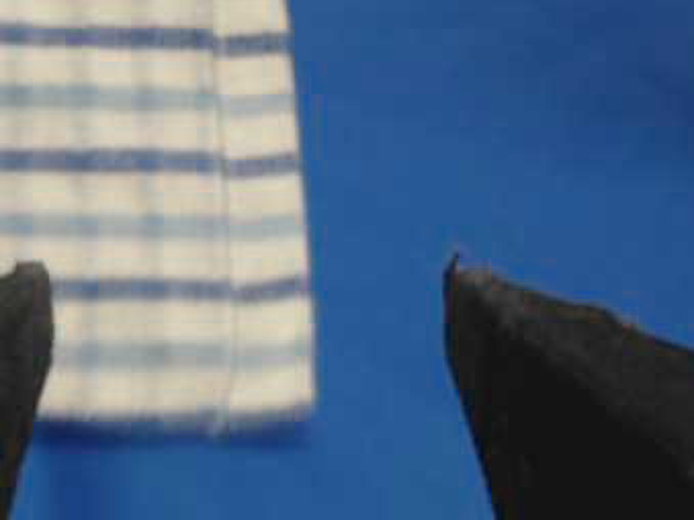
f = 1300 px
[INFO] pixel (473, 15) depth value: 0.298 m.
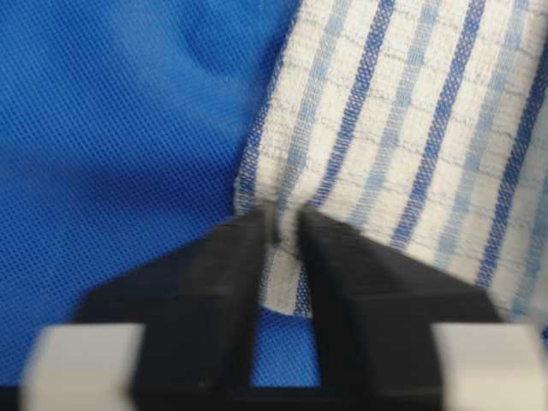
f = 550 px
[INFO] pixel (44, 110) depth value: 0.154 m.
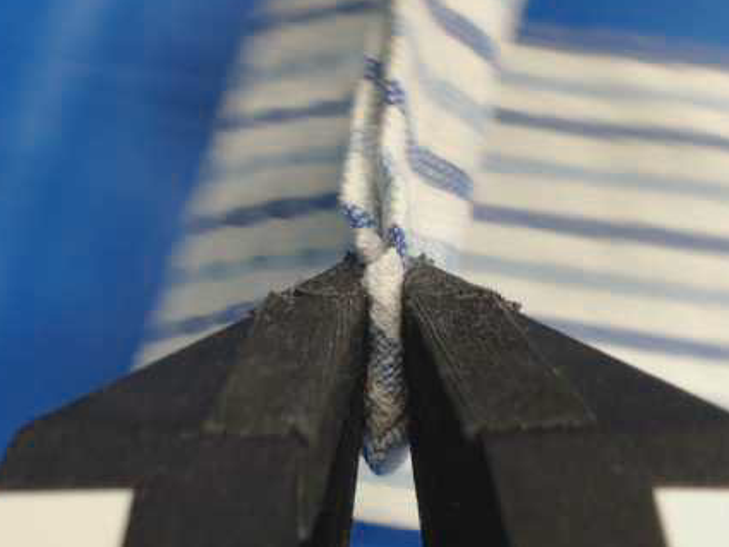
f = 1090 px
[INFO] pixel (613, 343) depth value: 0.247 m.
